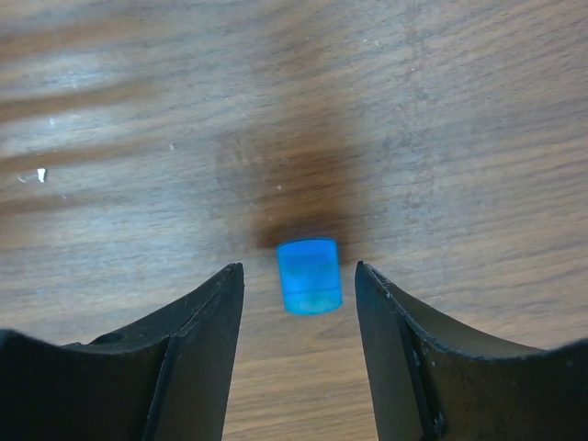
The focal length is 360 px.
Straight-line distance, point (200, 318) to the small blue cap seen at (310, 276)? ~7 cm
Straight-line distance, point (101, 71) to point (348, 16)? ~9 cm
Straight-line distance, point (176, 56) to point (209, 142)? ~3 cm
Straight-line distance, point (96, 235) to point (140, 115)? ~6 cm
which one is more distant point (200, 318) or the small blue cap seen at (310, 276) The small blue cap seen at (310, 276)
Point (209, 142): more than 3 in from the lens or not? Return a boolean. True
